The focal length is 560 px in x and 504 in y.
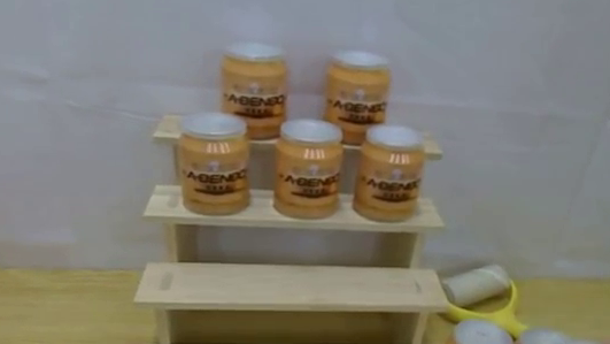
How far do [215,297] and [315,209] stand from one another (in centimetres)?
13.3

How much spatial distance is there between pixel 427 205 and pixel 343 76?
0.17m

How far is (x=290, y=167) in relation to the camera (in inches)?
21.04

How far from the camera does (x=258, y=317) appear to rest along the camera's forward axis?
65.4cm

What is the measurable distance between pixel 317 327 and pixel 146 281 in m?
0.22

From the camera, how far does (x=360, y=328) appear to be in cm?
64.9

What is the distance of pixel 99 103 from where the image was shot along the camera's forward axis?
651 millimetres

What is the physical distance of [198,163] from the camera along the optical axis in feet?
1.73

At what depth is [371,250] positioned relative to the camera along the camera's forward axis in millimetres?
725

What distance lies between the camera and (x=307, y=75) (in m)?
0.63

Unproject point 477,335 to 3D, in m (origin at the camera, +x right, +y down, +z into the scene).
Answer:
(0.171, 0.177, 0.528)

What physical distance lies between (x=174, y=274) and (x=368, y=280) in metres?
0.19

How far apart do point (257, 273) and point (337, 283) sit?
81 mm

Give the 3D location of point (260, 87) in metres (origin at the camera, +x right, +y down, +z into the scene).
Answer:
(-0.042, -0.088, 0.563)

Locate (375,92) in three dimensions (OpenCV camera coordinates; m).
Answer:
(0.072, -0.087, 0.574)

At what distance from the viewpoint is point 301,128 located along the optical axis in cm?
53.1

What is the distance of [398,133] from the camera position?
1.810ft
